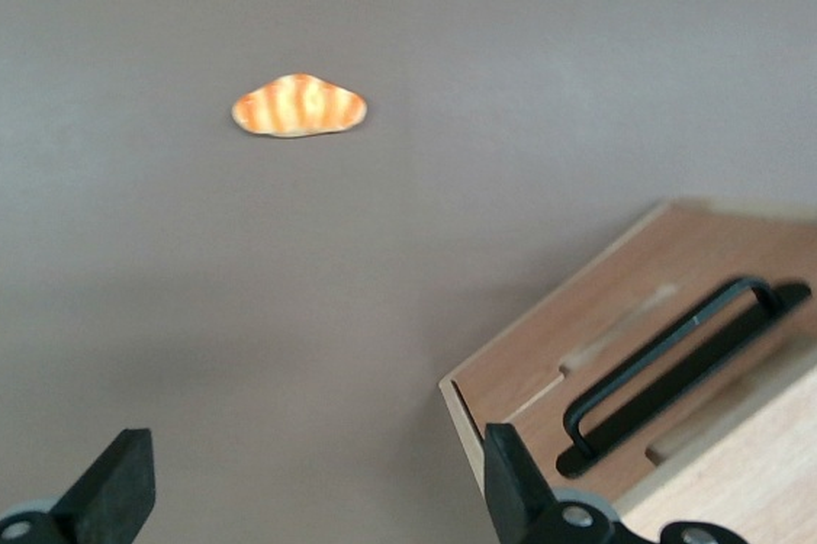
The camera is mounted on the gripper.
the handle seen at column 679, row 374 L/R = right
tool tip to the handle seen at column 679, row 374 along axis (cm) = 19.7
